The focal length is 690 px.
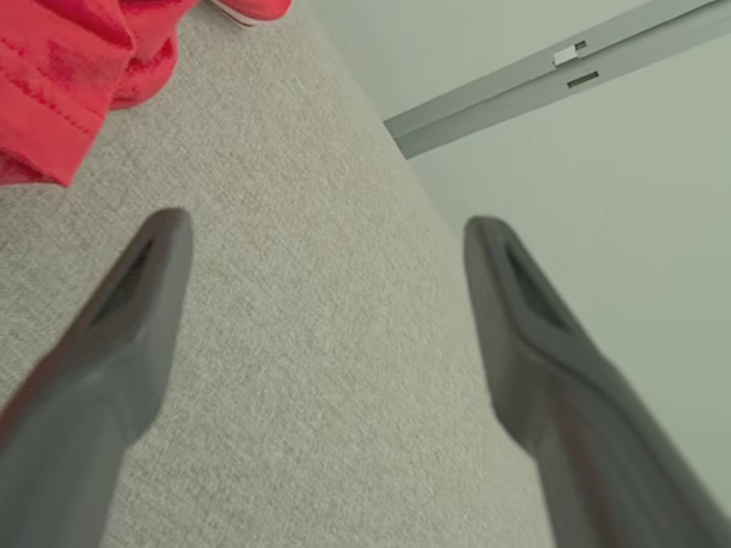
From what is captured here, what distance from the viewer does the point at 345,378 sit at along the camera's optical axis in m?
0.283

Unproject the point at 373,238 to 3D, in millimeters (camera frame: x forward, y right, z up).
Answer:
(351, 4, 19)

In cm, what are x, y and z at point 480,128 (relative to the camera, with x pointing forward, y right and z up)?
(73.6, 12.4, 15.8)

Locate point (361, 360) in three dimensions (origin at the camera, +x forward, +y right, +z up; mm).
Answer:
(300, -2, -37)

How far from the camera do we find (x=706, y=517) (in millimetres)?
69

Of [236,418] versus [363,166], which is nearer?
[236,418]

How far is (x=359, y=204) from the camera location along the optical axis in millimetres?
348

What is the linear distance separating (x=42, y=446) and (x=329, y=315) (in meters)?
0.217

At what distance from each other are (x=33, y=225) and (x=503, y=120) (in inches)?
24.57

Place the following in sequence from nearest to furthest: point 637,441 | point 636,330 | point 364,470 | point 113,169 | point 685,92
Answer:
point 637,441 < point 113,169 < point 364,470 < point 685,92 < point 636,330

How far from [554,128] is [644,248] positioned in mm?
207

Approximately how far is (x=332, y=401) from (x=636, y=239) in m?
0.656

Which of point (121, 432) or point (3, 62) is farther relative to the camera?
point (3, 62)

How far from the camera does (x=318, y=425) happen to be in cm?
25.8

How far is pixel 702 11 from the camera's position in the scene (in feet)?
2.079

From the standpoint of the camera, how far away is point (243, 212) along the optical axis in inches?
9.84

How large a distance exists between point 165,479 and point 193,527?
0.017 m

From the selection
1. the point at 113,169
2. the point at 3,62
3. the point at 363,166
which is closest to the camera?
the point at 3,62

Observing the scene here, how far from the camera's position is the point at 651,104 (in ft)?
2.311

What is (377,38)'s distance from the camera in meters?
0.674

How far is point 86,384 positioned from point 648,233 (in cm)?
83.0

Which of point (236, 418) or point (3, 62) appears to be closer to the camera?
point (3, 62)

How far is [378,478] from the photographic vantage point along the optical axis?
286 mm
